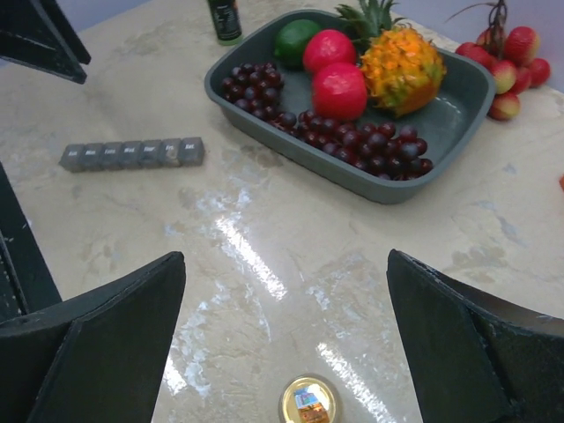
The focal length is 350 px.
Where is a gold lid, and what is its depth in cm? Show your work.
Pixel: (322, 401)
Opposite edges: (280, 398), (338, 398)
Apparent size = 338 - 280 = 58 px
Actual size: about 4.0 cm
Depth = focal length * actual size / apparent size = 350 * 4.0 / 58 = 24.1 cm
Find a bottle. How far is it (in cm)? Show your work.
Pixel: (226, 15)
Opposite edges: (214, 24), (238, 19)
Apparent size = sqrt((238 - 214)^2 + (24 - 19)^2) = 25 px
Actual size: about 4.3 cm
Depth = focal length * actual size / apparent size = 350 * 4.3 / 25 = 60.2 cm
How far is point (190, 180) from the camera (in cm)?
47.0
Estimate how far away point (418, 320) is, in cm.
11.3
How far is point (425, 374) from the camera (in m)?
0.108
